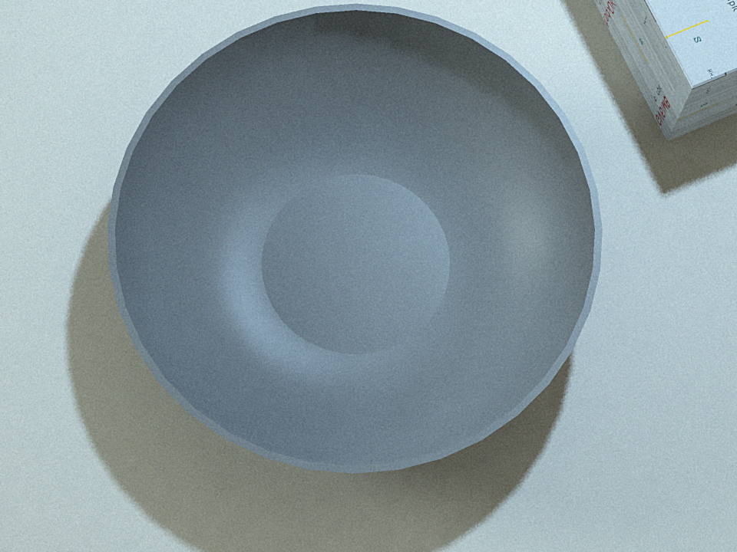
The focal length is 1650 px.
At what distance from the camera does the bowl at (355, 238) appear in meters? Digits only.
0.705

Looking at this photo, what's the depth of the spot at pixel (427, 180) in meters? Digits only.
0.712

Range to the spot at pixel (387, 21) in meters? Digits only.
0.690

